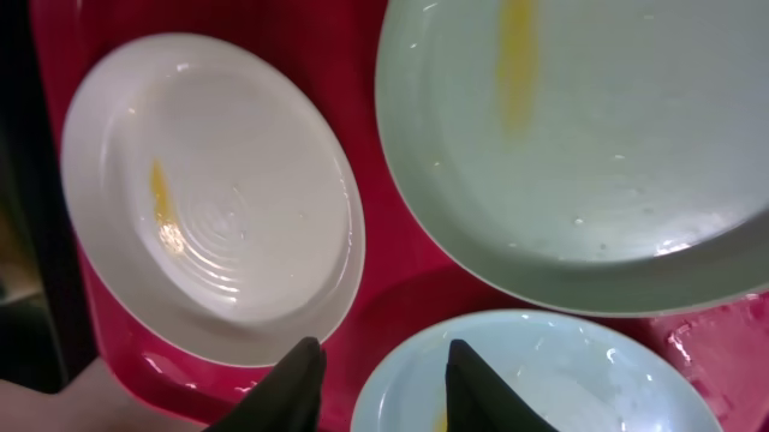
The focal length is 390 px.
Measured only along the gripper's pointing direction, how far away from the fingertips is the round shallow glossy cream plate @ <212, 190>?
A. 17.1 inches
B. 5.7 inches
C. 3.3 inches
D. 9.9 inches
B
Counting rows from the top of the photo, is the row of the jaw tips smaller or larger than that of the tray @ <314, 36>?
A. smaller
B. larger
B
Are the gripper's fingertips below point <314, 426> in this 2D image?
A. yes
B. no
B
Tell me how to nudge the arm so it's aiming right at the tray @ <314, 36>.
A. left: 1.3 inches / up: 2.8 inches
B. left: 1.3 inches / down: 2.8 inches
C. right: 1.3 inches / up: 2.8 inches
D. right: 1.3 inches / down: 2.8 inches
A
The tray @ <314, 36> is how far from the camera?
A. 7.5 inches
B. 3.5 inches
A
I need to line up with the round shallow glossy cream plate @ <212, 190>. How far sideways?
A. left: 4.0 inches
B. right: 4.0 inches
A
